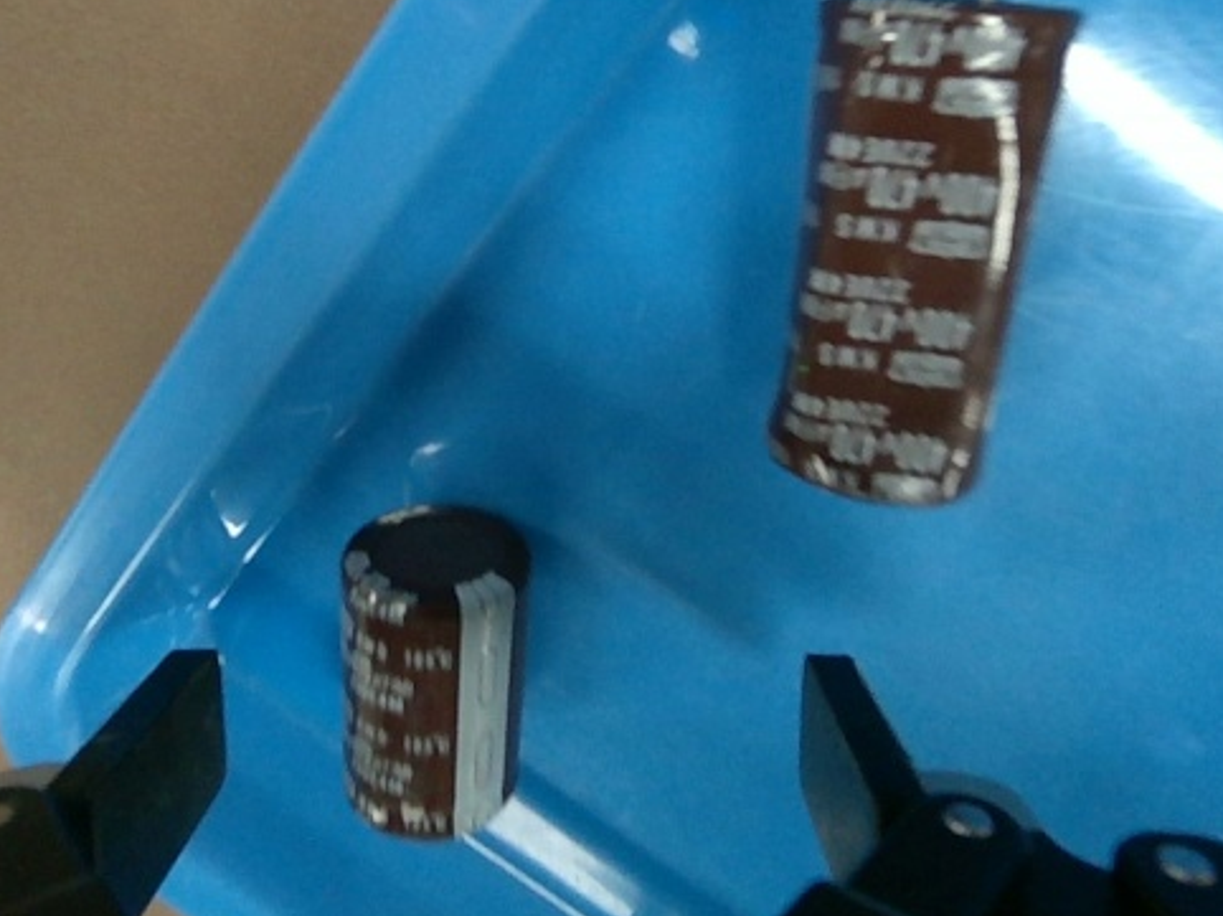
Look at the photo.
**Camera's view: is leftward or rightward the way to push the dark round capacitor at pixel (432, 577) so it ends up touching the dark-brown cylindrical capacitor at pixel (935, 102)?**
rightward

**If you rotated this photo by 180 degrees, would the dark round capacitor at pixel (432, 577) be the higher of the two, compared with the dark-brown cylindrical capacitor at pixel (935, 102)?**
yes

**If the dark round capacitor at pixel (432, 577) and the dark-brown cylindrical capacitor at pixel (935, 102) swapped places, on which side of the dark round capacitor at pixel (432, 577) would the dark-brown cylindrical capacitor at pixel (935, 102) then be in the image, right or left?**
left

